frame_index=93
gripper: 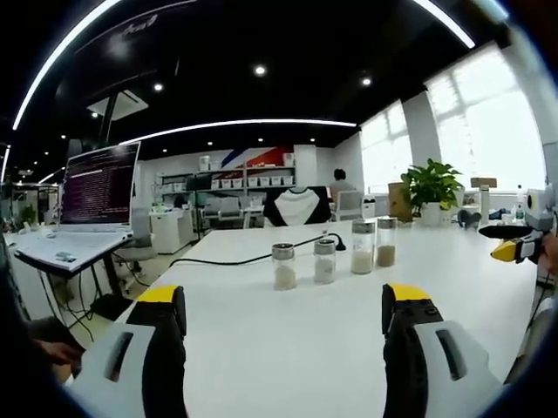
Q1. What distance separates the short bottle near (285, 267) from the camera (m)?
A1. 0.340 metres

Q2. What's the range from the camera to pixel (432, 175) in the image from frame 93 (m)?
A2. 0.732 metres

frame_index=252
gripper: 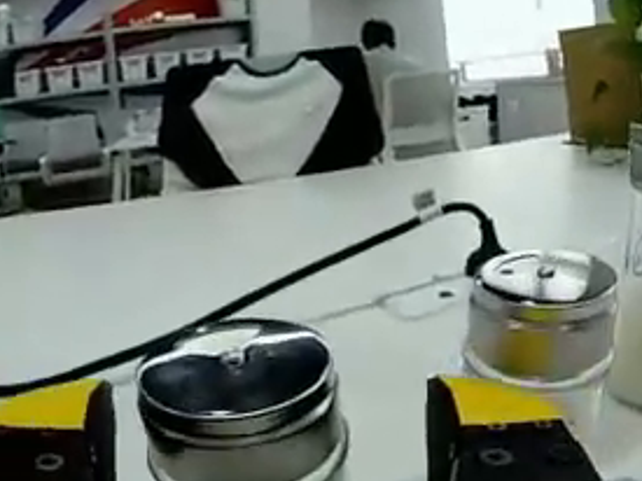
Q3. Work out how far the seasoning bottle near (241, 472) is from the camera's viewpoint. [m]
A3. 0.087 metres

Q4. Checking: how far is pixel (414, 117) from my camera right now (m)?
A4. 2.413 metres

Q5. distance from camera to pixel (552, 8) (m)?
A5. 2.704 metres

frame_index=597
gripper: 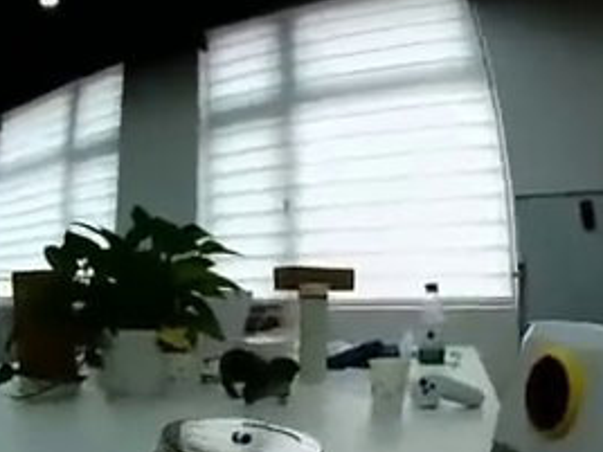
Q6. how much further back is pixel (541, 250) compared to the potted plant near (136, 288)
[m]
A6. 0.968 metres

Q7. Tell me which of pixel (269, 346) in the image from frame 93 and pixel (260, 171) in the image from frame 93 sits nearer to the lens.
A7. pixel (269, 346) in the image from frame 93

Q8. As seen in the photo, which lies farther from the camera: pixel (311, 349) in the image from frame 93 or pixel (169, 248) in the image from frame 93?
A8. pixel (169, 248) in the image from frame 93

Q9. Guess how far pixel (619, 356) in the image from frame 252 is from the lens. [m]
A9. 0.188 metres

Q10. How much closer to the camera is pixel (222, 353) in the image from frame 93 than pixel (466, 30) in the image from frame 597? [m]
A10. 2.144 metres

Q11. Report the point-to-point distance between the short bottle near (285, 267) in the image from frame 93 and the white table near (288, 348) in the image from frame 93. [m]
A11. 0.172 metres

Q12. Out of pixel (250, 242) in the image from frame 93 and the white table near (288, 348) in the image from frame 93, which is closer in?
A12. the white table near (288, 348) in the image from frame 93

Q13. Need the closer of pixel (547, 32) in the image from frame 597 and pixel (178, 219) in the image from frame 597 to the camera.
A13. pixel (547, 32) in the image from frame 597

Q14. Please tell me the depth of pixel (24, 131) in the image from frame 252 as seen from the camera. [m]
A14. 3.960 metres

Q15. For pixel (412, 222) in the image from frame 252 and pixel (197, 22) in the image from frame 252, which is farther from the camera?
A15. pixel (197, 22) in the image from frame 252

